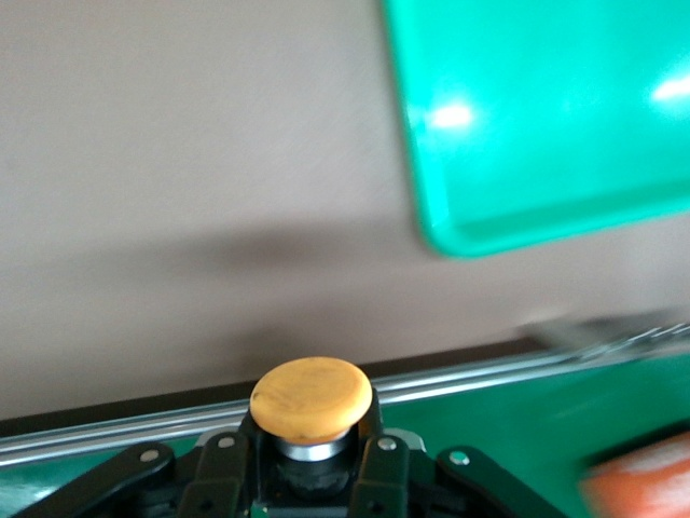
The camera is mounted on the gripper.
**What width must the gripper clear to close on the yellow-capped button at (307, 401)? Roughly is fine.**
roughly 38 millimeters

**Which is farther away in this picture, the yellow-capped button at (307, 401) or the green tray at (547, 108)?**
the green tray

